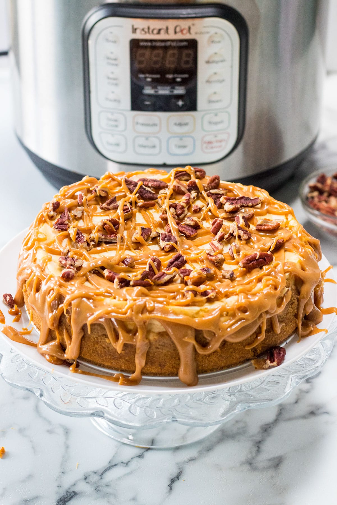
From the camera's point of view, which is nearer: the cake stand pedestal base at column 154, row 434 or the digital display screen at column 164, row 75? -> Going with the cake stand pedestal base.
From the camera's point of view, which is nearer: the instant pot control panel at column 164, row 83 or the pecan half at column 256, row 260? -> Going with the pecan half.
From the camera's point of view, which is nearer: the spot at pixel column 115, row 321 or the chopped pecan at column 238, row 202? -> Going with the spot at pixel column 115, row 321.
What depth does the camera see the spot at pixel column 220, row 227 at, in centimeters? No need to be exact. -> Maybe 66cm.
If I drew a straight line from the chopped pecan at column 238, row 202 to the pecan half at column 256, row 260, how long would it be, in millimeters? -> About 79mm apart.
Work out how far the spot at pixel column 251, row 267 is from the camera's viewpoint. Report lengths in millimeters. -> 614mm or so.
